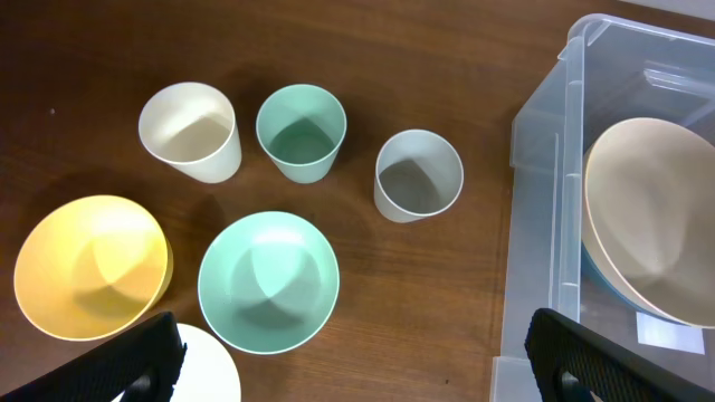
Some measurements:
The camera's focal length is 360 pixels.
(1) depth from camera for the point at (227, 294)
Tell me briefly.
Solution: Estimated at 344 millimetres.
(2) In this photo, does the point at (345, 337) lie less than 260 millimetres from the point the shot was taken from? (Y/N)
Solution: N.
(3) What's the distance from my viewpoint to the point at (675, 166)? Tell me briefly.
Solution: 382 millimetres or so.
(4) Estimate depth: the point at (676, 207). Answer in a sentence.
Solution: I'd estimate 390 millimetres.
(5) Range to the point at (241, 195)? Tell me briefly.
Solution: Estimated at 378 millimetres.
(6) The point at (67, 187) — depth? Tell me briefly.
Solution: Approximately 365 millimetres.
